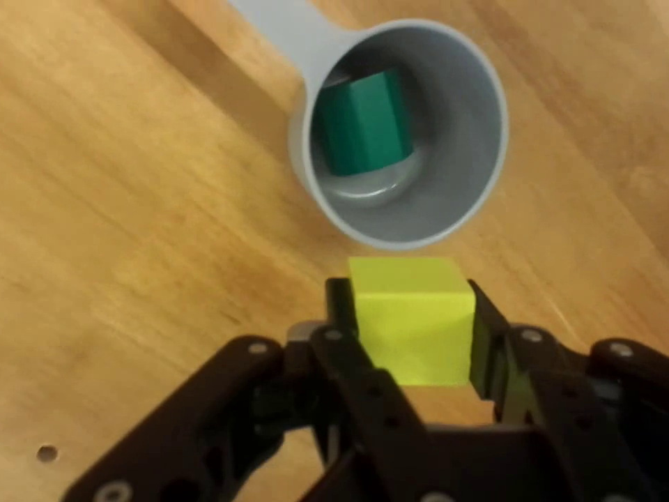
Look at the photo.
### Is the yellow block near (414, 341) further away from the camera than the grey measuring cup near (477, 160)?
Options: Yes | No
No

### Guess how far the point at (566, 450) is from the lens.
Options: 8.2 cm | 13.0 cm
8.2 cm

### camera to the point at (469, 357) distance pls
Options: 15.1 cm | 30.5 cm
15.1 cm

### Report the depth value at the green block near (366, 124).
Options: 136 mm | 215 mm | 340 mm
215 mm

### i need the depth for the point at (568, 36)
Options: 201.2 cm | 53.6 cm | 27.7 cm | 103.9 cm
27.7 cm

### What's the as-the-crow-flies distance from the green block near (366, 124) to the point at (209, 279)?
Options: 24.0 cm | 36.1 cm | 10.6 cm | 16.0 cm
10.6 cm

